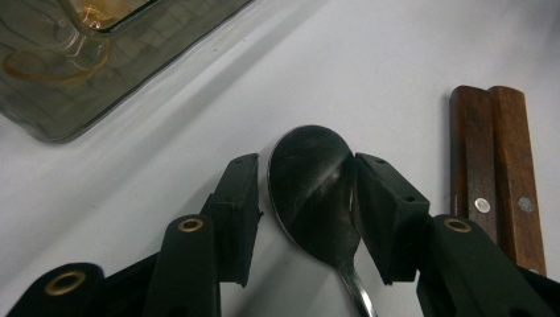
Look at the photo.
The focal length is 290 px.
the surface at x=344, y=19 depth value	6.4 inches.
proximity winner the surface at x=534, y=303 vs the surface at x=127, y=93	The surface at x=534, y=303.
depth order the surface at x=29, y=281 vs the surface at x=334, y=115 - farther	The surface at x=334, y=115.
depth reading for the surface at x=167, y=217	4.2 inches.
the surface at x=157, y=182 depth (from camera)	4.4 inches.
real distance the surface at x=157, y=182 to the surface at x=334, y=115	3.2 inches.
